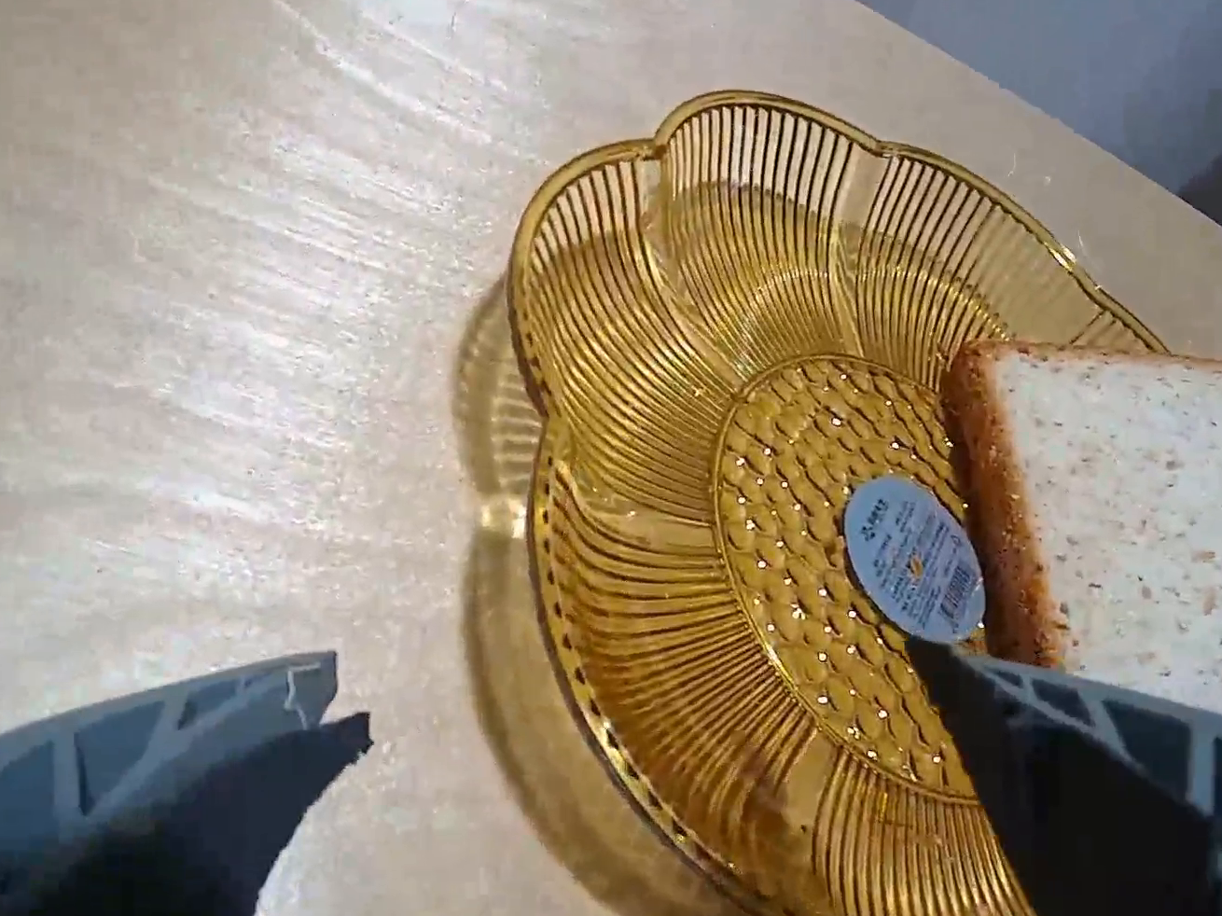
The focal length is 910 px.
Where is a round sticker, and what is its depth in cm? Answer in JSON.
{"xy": [907, 548], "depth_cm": 20.1}
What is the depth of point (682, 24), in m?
0.29
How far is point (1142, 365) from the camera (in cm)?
23.6
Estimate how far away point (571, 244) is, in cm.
17.0
